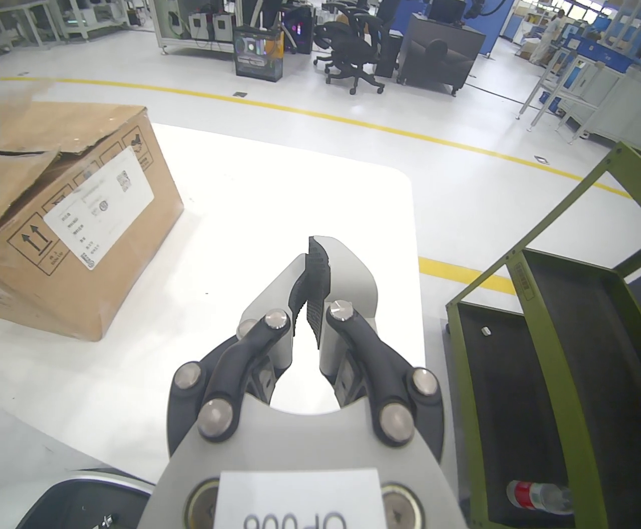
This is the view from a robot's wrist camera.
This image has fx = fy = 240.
The camera sees the white label @ (103, 206) at a depth of 10.1 in.
Seen from the camera, of the brown cardboard box @ (83, 221) and the small bottle @ (526, 489) the further one is the small bottle.
A gripper closing on the white label @ (103, 206) needs an opening of about 2.8 in.
